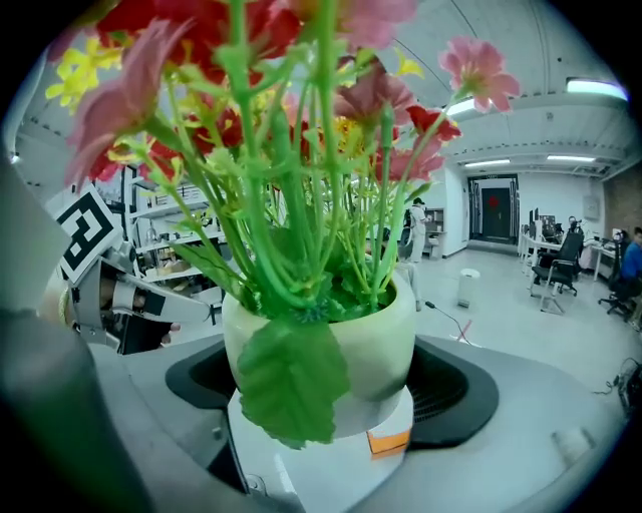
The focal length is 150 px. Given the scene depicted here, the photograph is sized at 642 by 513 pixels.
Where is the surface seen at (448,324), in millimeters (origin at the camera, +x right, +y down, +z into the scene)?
(1230, 615, 1142)

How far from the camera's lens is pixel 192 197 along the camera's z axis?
1.410m

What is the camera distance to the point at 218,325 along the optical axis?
1.477 m

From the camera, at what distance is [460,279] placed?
1326mm

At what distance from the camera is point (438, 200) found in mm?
3095

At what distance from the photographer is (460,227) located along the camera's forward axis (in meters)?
3.558

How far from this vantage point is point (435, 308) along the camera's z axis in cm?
142.9

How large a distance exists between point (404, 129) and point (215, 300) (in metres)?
4.018

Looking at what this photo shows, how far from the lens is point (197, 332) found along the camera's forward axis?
52.02 inches

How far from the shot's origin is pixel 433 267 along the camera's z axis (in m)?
2.759

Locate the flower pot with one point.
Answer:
[377, 353]

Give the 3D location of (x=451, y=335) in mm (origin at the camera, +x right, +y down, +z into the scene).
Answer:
(1145, 656, 1003)
